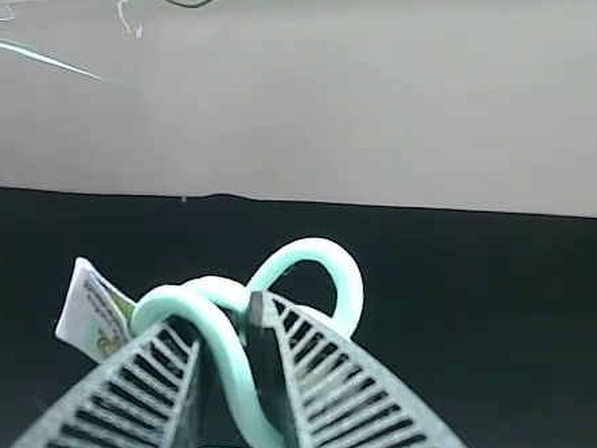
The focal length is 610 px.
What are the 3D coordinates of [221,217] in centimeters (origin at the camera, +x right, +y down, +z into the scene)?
(-7.2, -0.6, 56.6)

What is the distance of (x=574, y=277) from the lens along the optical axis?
1.646ft

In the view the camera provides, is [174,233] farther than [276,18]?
Yes

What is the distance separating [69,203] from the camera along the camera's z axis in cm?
60.6

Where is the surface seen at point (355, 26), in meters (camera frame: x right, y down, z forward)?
(0.038, -0.131, 0.405)

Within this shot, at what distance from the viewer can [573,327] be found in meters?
0.48

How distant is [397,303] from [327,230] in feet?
0.29

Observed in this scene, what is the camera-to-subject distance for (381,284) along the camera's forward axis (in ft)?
1.69

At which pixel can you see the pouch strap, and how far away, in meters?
[226,361], 0.117 meters

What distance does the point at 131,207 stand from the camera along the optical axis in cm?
58.8

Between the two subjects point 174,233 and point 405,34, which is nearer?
point 405,34

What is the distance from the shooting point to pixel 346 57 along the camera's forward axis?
1.396 ft

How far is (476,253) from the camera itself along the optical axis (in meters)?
0.52

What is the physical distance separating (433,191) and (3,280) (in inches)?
15.64

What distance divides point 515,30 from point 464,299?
0.706 feet

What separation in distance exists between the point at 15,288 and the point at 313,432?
527 millimetres

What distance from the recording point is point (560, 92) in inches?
16.38
